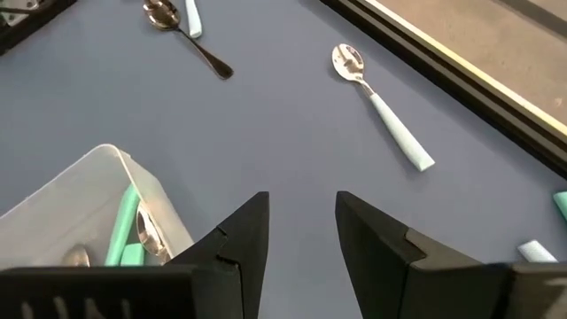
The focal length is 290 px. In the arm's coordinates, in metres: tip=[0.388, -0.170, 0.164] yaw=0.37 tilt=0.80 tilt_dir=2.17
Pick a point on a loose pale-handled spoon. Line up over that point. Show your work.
Loose pale-handled spoon: pixel (381, 106)
Going straight down, the gripper lands at: (334, 252)
Gap right in the image ≈ 0.054 m
Gap up in the image ≈ 0.134 m
Image right, in the arm's axes = (cos(yaw), sin(yaw)) = (cos(0.37), sin(0.37)) = (0.932, 0.362)
Image up, in the arm's axes = (-sin(yaw), cos(yaw)) = (-0.362, 0.932)
Move = gap right × image right + gap up × image up = 0.054 × (0.932, 0.362) + 0.134 × (-0.362, 0.932) = (0.002, 0.144) m
New position = tip + move = (0.388, -0.170) + (0.002, 0.144) = (0.390, -0.026) m
Length of the move = √(0.002² + 0.144²) = 0.144 m
Already lined up (within 0.02 m)? 0.144 ≥ 0.02, so no
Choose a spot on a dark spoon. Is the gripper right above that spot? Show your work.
Dark spoon: pixel (218, 66)
Going straight down, the gripper lands at: (334, 252)
Gap right in the image ≈ -0.123 m
Gap up in the image ≈ 0.212 m
Image right, in the arm's axes = (cos(yaw), sin(yaw)) = (cos(0.37), sin(0.37)) = (0.932, 0.362)
Image up, in the arm's axes = (-sin(yaw), cos(yaw)) = (-0.362, 0.932)
Move = gap right × image right + gap up × image up = -0.123 × (0.932, 0.362) + 0.212 × (-0.362, 0.932) = (-0.191, 0.153) m
New position = tip + move = (0.388, -0.170) + (-0.191, 0.153) = (0.197, -0.017) m
Length of the move = √((-0.191)² + 0.153²) = 0.245 m
Lined up (within 0.02 m)? 0.245 ≥ 0.02, so no
